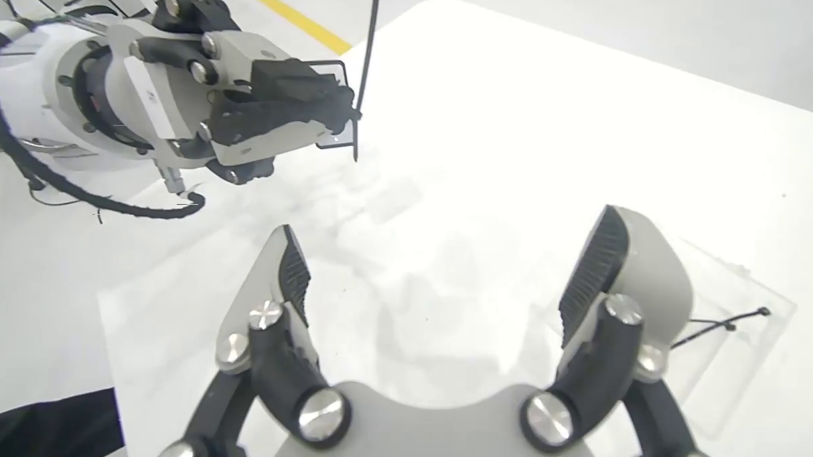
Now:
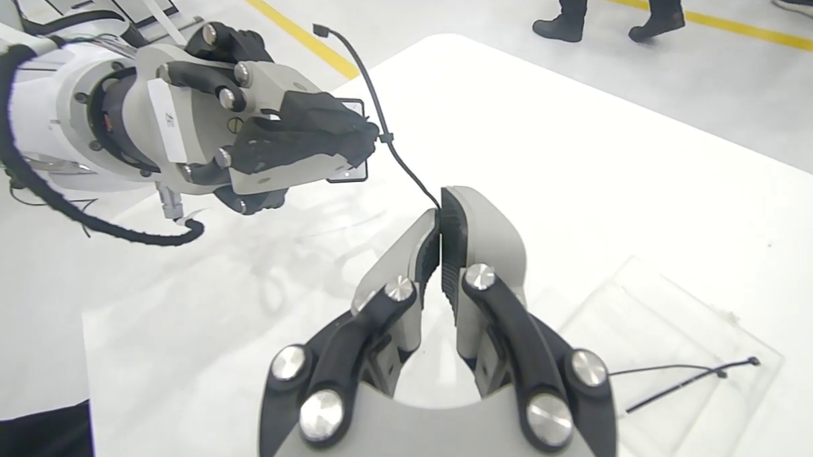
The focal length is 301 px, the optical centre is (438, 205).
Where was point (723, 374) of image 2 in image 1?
[732, 326]
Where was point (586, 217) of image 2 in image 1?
[589, 178]
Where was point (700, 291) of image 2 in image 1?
[708, 245]
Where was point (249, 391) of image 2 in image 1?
hidden
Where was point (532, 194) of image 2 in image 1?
[532, 157]
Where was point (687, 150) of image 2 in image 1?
[696, 102]
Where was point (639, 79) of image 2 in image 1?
[649, 39]
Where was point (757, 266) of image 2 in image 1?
[769, 217]
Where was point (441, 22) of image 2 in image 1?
out of view
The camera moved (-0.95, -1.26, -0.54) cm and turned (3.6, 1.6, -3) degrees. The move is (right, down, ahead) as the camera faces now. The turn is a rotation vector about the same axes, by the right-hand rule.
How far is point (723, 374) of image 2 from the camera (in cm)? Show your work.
In image 1: (732, 326)
Lens distortion: small
Corrected for the turn = (732, 326) rotated by (-3.6, -1.6, 3) degrees = (717, 360)
Parallax in y = 360 - 374 = -14 px
Pixels from centre = 360 - 205 = 155 px
Depth = (focal length × move down - pixels from centre × move ahead) / parallax = (301 × (-1.26) - 155 × (-0.54)) / (-14) = (-379.26 - (-83.7)) / (-14) = -295.56 / (-14) = 21.1 cm
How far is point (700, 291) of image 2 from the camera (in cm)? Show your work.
In image 1: (708, 245)
Lens distortion: small
Corrected for the turn = (708, 245) rotated by (-3.6, -1.6, 3) degrees = (693, 277)
Parallax in y = 277 - 291 = -14 px
Pixels from centre = 277 - 205 = 72 px
Depth = (focal length × move down - pixels from centre × move ahead) / parallax = (301 × (-1.26) - 72 × (-0.54)) / (-14) = (-379.26 - (-38.88)) / (-14) = -340.38 / (-14) = 24.3 cm
